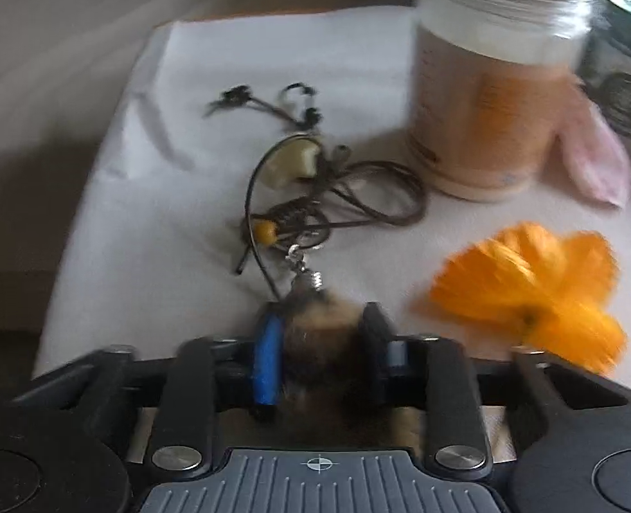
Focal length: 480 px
Give a pixel on the furry leopard-spotted tail charm, and its distance along the optical axis in inches.
=> (323, 344), 5.0 in
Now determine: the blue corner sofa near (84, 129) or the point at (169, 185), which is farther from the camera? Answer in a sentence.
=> I can't find the blue corner sofa in this picture.
Where along the depth axis is the point at (426, 89), counting from the camera? Use inches. Tell me briefly.
=> Around 7.8 in.
